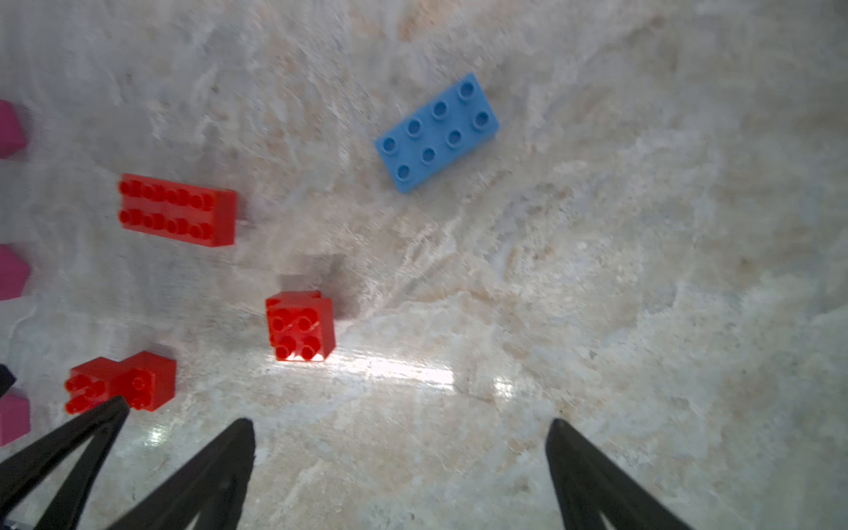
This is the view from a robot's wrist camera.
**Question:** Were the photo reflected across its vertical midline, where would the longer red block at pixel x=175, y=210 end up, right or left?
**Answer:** right

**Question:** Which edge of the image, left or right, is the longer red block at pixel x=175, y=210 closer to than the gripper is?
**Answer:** left

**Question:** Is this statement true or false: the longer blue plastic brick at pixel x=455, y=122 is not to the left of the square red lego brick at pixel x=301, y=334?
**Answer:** true

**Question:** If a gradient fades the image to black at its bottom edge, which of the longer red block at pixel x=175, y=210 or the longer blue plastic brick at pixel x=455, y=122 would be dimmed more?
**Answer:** the longer red block

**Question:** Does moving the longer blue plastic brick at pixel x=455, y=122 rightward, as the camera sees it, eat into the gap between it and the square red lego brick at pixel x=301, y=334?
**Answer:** no

